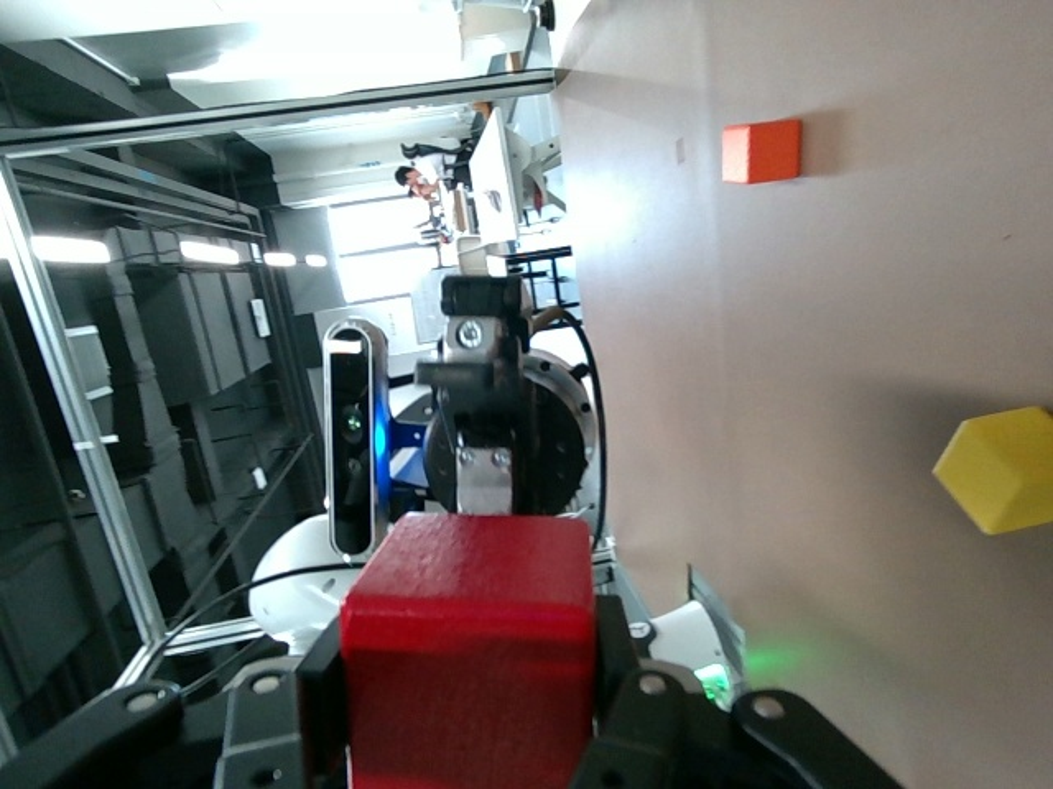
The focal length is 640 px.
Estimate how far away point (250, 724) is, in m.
0.104
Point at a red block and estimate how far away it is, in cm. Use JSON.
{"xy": [466, 620], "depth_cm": 12.2}
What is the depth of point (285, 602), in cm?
56.5
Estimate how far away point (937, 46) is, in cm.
38.2
